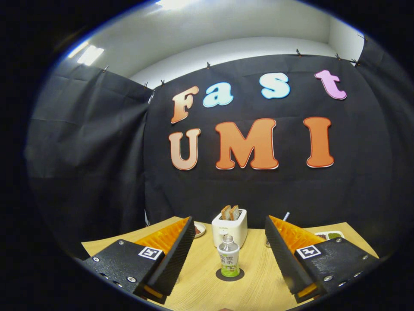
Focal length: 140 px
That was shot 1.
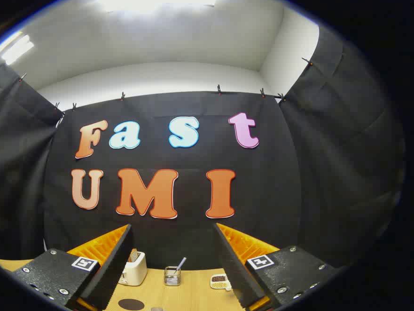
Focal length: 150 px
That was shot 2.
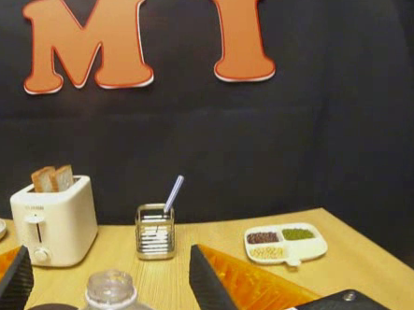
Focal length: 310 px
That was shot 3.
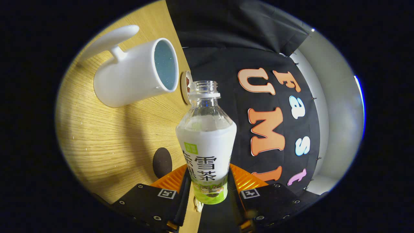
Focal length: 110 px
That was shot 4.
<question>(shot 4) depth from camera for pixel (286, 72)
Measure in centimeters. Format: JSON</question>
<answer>{"value_cm": 78.0}</answer>
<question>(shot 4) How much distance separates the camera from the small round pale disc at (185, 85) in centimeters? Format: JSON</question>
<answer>{"value_cm": 42.0}</answer>
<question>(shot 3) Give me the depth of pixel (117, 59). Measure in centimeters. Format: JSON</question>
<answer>{"value_cm": 67.1}</answer>
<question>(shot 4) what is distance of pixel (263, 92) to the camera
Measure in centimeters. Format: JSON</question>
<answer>{"value_cm": 70.9}</answer>
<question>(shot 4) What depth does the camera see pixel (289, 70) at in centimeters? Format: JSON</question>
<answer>{"value_cm": 79.2}</answer>
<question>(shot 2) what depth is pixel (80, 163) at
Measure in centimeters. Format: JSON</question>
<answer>{"value_cm": 78.4}</answer>
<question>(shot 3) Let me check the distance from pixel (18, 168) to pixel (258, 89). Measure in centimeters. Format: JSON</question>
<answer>{"value_cm": 65.9}</answer>
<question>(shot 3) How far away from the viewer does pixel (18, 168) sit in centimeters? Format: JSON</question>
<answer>{"value_cm": 70.6}</answer>
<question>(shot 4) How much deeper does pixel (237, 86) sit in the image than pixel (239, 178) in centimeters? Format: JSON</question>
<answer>{"value_cm": 62.0}</answer>
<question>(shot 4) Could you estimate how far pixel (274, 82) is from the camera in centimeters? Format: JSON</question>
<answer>{"value_cm": 73.7}</answer>
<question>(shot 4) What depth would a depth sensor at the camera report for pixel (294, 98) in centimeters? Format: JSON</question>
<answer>{"value_cm": 71.8}</answer>
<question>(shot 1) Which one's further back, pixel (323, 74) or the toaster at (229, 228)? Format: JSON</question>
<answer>{"value": "pixel (323, 74)"}</answer>
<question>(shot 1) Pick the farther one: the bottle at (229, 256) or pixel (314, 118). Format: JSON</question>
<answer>{"value": "pixel (314, 118)"}</answer>
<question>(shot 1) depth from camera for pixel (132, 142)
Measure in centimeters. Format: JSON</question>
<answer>{"value_cm": 113.4}</answer>
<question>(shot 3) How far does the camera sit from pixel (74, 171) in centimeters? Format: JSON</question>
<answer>{"value_cm": 70.9}</answer>
